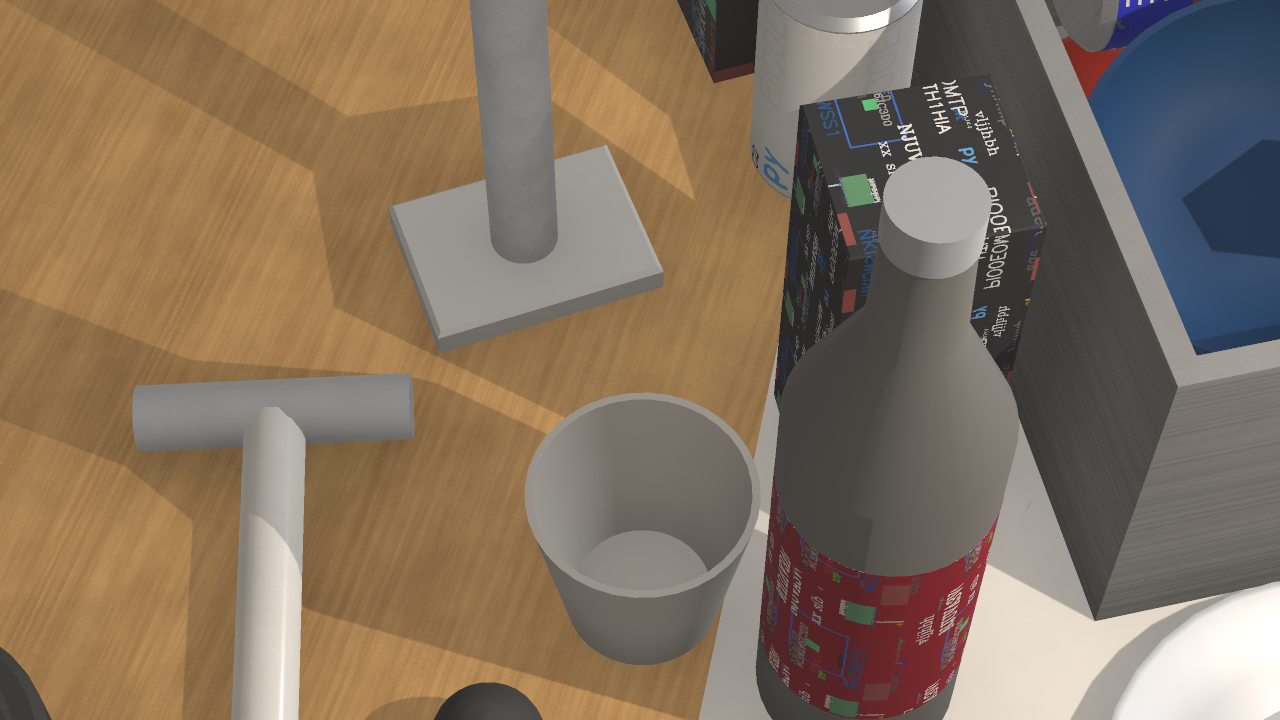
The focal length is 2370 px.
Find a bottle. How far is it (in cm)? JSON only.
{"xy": [889, 474], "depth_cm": 72.3}
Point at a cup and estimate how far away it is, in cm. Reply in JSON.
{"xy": [642, 521], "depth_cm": 93.5}
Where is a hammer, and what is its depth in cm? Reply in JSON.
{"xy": [271, 496], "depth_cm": 92.3}
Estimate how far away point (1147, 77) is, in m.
0.934
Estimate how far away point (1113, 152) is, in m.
0.937
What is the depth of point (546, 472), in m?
0.876
